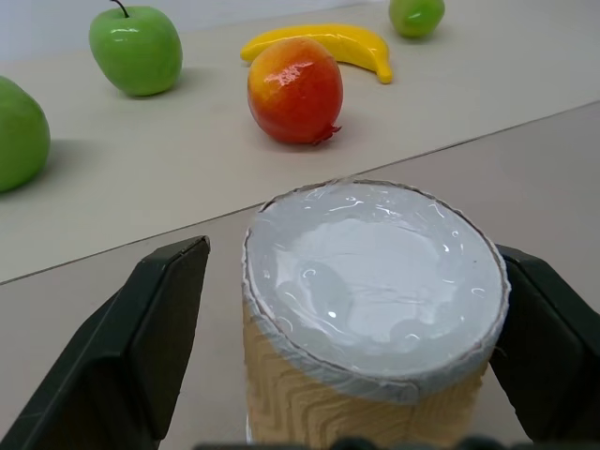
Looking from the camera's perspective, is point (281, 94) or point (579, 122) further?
point (579, 122)

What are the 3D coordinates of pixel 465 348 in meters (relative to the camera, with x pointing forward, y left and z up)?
(0.061, -0.027, -0.020)

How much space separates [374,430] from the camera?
6.5 cm

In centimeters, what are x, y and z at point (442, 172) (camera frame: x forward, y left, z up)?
(24.6, -9.4, 3.5)

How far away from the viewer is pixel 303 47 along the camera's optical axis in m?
0.241

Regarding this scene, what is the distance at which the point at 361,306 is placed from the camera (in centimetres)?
6.8

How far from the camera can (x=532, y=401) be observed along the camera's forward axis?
0.069m

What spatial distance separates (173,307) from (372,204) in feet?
0.160

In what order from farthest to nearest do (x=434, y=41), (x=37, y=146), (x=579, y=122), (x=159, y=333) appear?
(x=434, y=41), (x=579, y=122), (x=37, y=146), (x=159, y=333)

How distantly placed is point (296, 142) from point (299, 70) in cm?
4.8

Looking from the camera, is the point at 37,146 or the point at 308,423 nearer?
the point at 308,423

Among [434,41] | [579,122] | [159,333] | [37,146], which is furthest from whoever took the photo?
[434,41]

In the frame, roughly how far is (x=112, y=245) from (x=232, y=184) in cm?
8.0

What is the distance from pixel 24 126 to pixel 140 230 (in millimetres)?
102

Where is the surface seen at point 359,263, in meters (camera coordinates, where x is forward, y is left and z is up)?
(0.075, -0.012, -0.008)

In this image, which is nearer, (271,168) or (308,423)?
(308,423)

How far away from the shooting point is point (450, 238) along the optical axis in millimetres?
78

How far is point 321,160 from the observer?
260mm

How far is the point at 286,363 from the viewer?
0.063m

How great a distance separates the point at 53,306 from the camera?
0.173 meters

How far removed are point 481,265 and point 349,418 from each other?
0.038 metres

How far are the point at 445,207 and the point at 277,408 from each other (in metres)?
0.055

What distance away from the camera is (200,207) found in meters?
0.224
